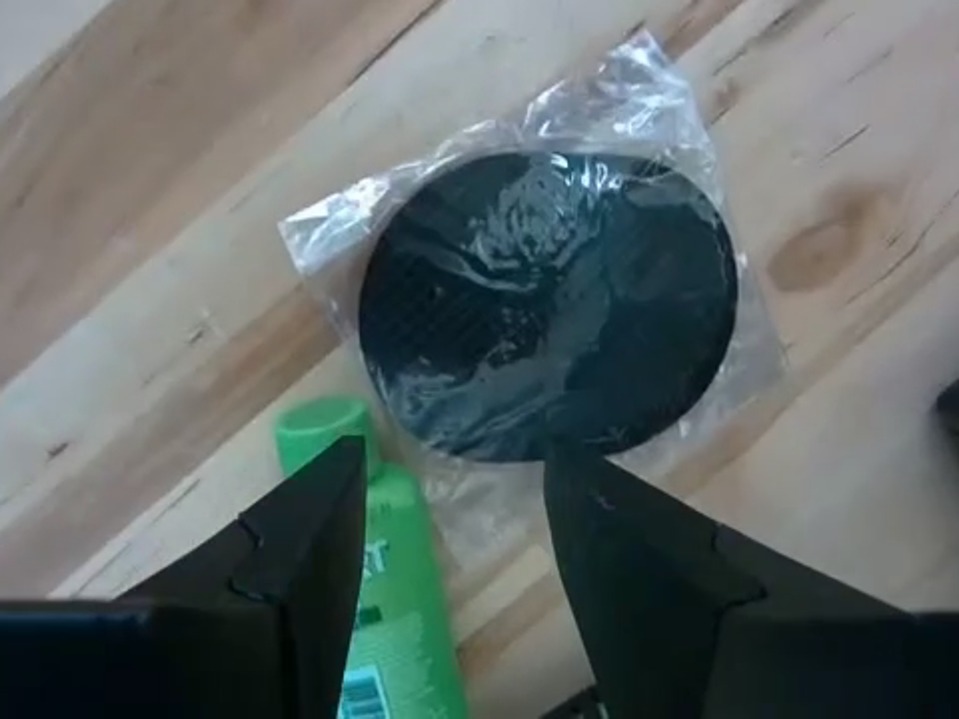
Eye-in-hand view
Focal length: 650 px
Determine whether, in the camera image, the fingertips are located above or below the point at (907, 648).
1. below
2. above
2

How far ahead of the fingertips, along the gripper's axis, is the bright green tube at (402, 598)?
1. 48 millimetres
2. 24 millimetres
2

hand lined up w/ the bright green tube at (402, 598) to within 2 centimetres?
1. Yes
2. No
2

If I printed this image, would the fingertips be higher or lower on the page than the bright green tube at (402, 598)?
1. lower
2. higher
2

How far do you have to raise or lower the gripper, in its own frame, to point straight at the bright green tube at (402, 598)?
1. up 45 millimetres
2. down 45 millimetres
2

